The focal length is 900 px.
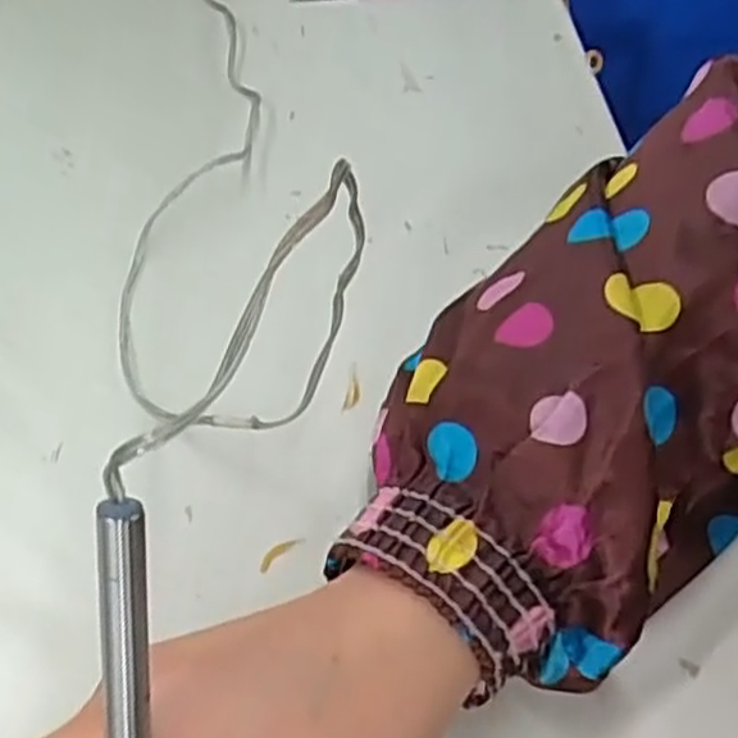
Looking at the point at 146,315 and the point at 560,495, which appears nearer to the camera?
the point at 560,495

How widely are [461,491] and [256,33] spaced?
1.061 ft

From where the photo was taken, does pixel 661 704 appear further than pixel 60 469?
No

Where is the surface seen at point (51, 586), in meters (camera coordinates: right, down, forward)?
(-0.100, 0.069, 0.274)

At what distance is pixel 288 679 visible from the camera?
191mm

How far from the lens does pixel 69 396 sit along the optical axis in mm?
322

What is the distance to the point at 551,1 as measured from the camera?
0.48 metres

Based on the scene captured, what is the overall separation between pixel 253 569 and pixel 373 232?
151mm

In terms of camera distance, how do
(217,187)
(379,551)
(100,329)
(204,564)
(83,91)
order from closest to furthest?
(379,551) → (204,564) → (100,329) → (217,187) → (83,91)

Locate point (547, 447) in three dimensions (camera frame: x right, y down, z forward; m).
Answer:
(0.044, 0.020, 0.231)

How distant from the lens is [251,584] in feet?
0.91

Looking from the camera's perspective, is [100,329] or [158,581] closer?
[158,581]

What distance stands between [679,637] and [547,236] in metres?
0.13

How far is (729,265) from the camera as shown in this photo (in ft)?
0.85

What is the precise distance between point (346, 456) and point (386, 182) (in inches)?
5.24

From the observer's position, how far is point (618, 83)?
1.29 m

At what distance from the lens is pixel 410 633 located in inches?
8.26

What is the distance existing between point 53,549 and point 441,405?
135 mm

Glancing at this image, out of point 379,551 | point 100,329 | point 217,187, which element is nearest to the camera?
point 379,551

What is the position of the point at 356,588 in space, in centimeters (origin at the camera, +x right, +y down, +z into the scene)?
(-0.3, 5.4, 22.2)

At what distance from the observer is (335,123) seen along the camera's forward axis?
41.8cm

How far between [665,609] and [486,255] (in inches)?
6.05

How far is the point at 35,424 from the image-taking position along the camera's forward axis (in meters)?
0.31
